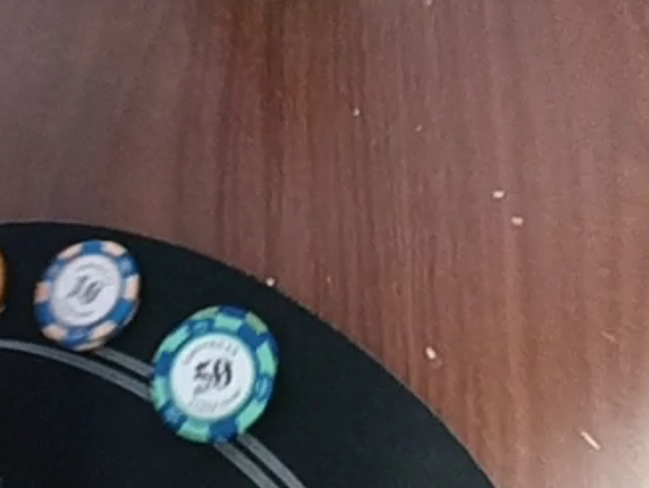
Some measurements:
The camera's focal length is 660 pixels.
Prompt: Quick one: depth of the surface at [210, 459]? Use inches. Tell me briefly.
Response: 8.0 in.

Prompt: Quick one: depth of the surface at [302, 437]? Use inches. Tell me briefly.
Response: 7.9 in.

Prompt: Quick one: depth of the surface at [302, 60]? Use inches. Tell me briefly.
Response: 10.6 in.

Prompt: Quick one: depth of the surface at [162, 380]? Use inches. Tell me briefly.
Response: 8.1 in.

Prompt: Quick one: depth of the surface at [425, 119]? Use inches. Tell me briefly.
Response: 9.7 in.

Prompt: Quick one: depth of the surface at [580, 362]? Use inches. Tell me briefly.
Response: 7.8 in.

